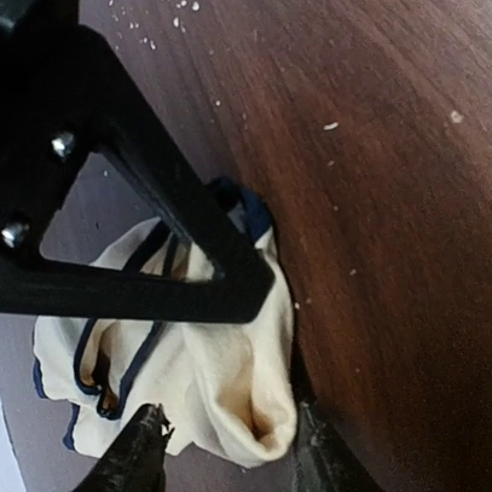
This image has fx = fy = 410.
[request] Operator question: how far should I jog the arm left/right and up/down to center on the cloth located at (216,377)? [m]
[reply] left by 0.003 meters and up by 0.006 meters
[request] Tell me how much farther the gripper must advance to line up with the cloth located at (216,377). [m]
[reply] about 0.011 meters
